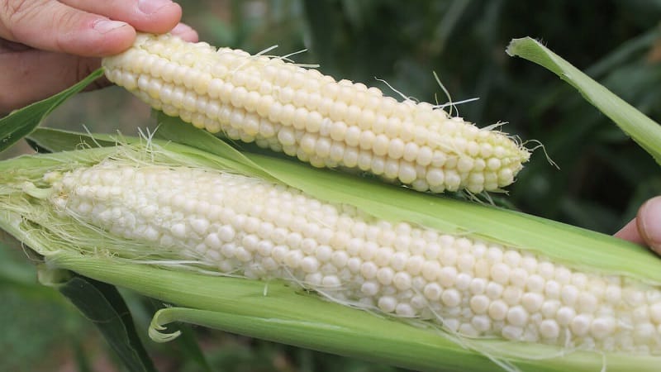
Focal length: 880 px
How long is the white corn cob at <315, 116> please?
about 13.0 cm
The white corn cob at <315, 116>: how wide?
about 2.6 cm
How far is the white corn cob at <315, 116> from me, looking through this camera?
about 26.4 cm
